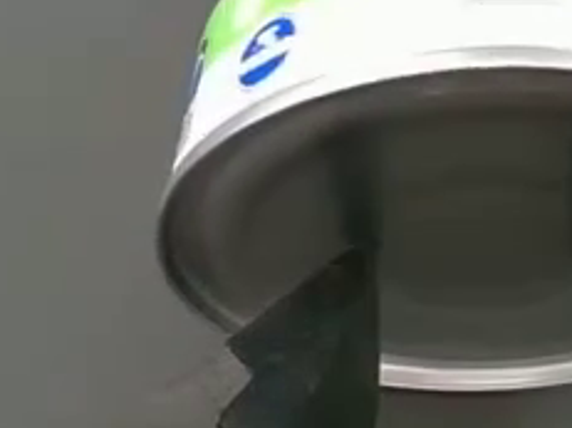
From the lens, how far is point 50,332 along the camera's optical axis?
159 millimetres

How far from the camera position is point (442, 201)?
94 mm

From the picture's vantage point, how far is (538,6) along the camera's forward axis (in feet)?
0.25

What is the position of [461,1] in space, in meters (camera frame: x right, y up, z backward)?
(0.018, 0.022, -0.078)

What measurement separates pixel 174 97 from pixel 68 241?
38mm

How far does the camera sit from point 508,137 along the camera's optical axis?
8.3cm

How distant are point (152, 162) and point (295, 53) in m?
0.09

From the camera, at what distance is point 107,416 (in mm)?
151

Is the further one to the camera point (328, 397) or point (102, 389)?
point (102, 389)

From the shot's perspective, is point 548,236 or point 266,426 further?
point 548,236

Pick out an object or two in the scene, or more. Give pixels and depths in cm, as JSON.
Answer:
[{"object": "green-labelled tin", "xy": [494, 107], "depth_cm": 7.9}]

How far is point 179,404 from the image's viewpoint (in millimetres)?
68

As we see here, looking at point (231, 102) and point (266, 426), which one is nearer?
point (266, 426)

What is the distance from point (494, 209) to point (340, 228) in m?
0.02

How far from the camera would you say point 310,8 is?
0.284 ft

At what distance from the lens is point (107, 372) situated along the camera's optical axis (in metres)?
0.15

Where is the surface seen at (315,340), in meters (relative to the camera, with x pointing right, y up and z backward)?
(0.003, -0.012, -0.078)

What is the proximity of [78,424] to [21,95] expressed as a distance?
0.07 meters
